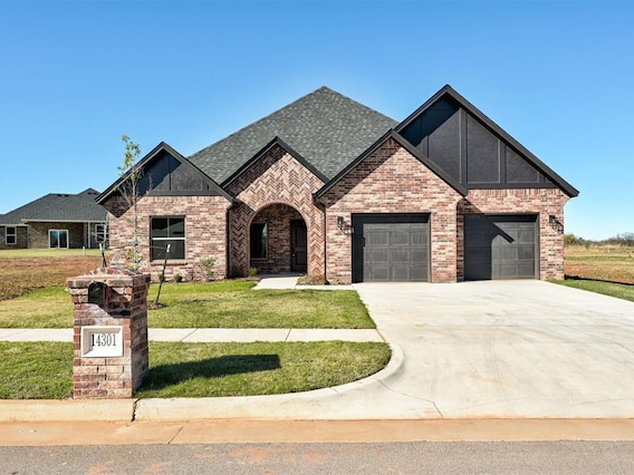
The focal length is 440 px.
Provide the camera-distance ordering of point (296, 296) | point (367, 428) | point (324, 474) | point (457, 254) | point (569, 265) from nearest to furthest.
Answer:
point (324, 474) < point (367, 428) < point (296, 296) < point (457, 254) < point (569, 265)

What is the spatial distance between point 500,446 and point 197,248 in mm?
15163

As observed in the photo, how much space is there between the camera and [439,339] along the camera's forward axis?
25.7 ft

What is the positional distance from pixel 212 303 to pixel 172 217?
7235 mm

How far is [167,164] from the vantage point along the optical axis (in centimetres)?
1766

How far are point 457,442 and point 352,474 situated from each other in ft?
4.01

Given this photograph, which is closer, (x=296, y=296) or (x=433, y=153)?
(x=296, y=296)

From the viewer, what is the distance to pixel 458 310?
10735 mm

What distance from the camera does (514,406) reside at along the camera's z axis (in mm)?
5084

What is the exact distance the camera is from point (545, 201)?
58.2ft

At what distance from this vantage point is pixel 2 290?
607 inches

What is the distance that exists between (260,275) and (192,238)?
11.9 feet

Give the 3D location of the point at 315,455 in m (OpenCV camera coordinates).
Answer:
(-0.01, 1.95, 3.95)

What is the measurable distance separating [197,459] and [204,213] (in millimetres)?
14544

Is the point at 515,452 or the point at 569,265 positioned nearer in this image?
the point at 515,452

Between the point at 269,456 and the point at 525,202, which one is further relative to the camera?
the point at 525,202

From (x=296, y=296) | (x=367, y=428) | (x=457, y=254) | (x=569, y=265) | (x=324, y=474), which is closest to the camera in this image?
(x=324, y=474)

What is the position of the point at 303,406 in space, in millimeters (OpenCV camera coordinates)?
(-155, 1889, 4937)

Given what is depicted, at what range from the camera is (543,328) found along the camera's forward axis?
8.72 metres

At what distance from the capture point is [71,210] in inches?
1815

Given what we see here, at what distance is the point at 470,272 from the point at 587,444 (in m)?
14.1

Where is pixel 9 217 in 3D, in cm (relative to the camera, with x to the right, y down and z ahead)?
(-3299, -210, 4733)

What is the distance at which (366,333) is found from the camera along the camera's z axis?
818 centimetres
